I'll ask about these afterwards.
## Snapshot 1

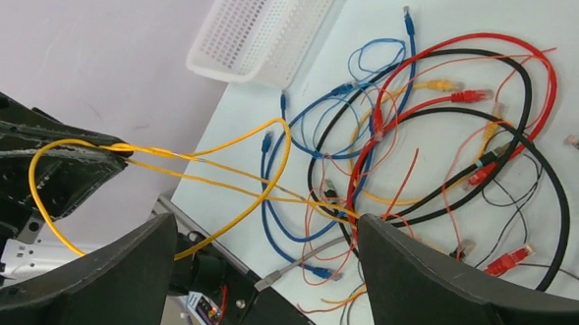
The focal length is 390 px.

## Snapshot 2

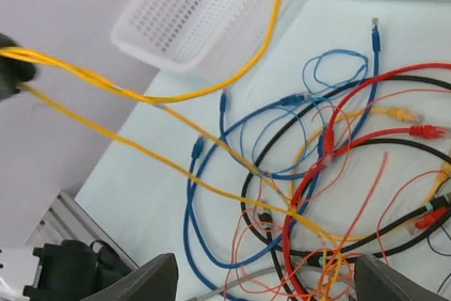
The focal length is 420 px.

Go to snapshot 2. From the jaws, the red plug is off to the right as seen in the photo.
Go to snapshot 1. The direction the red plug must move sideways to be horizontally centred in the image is left.
